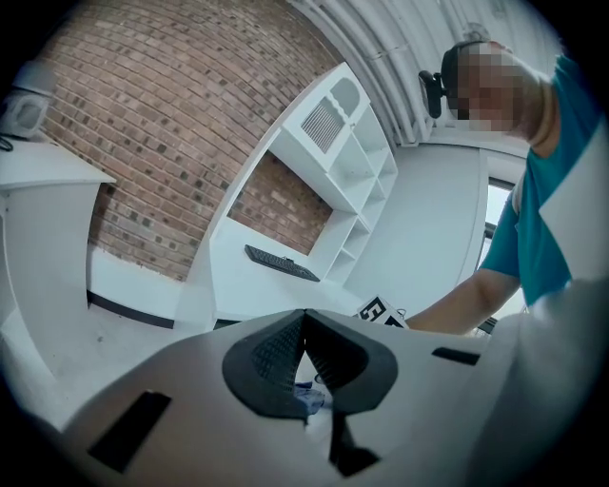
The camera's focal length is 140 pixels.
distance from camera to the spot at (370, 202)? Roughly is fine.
The camera is 47 in from the spot at (370, 202).
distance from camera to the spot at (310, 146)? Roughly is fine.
The camera is 22 in from the spot at (310, 146).
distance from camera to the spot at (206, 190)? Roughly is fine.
The camera is 25 in from the spot at (206, 190).
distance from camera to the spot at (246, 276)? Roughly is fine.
The camera is 15 in from the spot at (246, 276).
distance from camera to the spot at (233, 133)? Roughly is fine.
The camera is 24 in from the spot at (233, 133).
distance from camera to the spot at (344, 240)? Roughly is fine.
The camera is 37 in from the spot at (344, 240).
